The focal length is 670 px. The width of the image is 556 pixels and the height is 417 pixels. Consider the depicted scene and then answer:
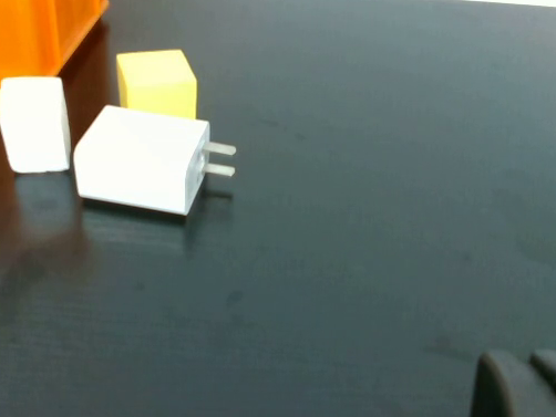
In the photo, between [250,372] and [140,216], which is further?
[140,216]

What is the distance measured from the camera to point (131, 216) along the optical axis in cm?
38.1

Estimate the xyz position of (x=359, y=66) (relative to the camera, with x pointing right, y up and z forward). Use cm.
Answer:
(6.5, 11.4, 54.7)

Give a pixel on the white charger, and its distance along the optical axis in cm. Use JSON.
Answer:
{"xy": [142, 159], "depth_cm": 37.1}

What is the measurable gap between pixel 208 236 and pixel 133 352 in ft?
0.288

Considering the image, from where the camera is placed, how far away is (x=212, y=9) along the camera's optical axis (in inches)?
23.82

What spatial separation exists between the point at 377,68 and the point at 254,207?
211 millimetres

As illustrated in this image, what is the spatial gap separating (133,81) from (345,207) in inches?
6.10

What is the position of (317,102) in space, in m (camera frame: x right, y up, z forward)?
(0.029, 0.078, 0.498)

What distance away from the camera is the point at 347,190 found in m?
0.418

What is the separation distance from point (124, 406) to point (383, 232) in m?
0.179

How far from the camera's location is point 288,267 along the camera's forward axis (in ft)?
1.185

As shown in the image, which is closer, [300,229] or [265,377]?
[265,377]

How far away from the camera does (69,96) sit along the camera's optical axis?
0.478 m

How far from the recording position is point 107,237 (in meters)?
0.365

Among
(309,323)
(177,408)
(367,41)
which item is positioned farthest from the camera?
(367,41)

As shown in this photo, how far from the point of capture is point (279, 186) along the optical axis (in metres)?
0.414

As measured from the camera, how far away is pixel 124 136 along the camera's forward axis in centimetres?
38.5
